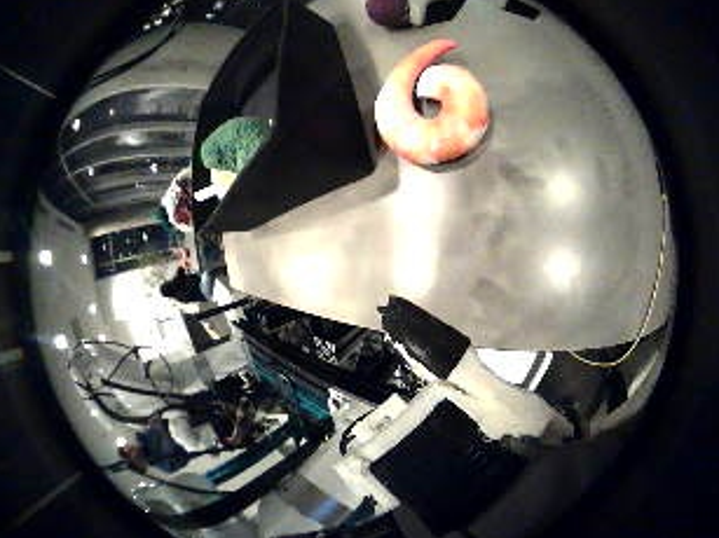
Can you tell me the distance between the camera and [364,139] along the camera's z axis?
0.18 m

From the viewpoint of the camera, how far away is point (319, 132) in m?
0.12

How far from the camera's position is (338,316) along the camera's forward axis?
0.944 ft

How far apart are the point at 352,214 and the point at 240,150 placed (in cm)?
19.4

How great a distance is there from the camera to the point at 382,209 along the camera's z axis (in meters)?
0.21

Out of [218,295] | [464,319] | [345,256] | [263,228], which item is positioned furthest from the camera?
[218,295]

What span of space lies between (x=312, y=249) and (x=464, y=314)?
24.1cm

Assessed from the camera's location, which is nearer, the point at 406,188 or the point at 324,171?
the point at 324,171

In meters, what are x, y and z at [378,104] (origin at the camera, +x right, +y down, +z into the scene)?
(0.022, -0.175, 0.142)

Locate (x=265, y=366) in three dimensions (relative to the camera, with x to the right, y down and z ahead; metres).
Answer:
(-0.239, 0.253, 0.386)

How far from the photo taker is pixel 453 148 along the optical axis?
0.12 metres

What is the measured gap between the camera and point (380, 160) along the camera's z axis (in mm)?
194

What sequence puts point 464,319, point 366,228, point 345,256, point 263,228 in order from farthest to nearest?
point 263,228 > point 345,256 > point 366,228 > point 464,319

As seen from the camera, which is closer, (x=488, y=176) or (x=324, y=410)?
(x=488, y=176)

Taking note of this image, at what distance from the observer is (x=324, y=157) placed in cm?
13.8

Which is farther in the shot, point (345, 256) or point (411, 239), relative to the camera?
point (345, 256)

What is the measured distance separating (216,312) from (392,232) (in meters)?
1.55

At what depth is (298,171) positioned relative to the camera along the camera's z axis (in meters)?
0.15

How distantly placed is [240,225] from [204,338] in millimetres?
781

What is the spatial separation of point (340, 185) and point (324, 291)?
169 mm

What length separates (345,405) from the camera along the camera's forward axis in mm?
228

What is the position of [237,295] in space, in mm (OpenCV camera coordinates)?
(-1466, 333, 1848)

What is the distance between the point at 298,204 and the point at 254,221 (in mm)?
103
